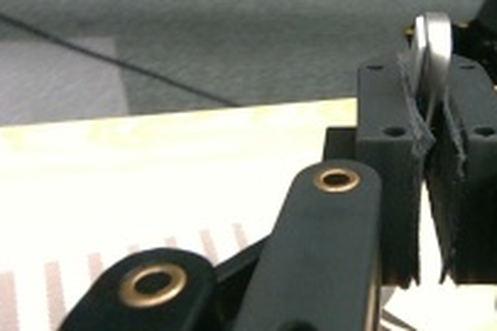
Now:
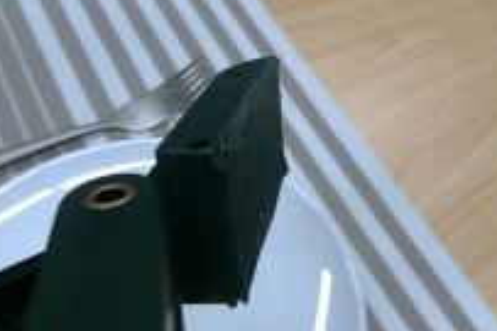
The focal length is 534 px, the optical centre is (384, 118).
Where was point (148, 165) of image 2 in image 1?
out of view
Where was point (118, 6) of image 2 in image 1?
hidden
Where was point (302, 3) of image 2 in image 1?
hidden
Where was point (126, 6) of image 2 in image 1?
hidden
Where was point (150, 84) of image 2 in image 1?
out of view
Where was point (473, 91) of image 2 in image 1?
out of view
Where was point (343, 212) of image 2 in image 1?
out of view
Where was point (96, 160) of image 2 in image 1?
out of view
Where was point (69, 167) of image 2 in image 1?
out of view
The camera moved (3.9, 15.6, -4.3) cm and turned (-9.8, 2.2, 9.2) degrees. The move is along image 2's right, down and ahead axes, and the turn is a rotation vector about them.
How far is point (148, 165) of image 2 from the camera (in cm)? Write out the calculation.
In image 1: out of view, so can't triangulate
Depth ≈ 28.7 cm
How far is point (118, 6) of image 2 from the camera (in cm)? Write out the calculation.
In image 1: hidden, so can't triangulate
Depth ≈ 36.9 cm
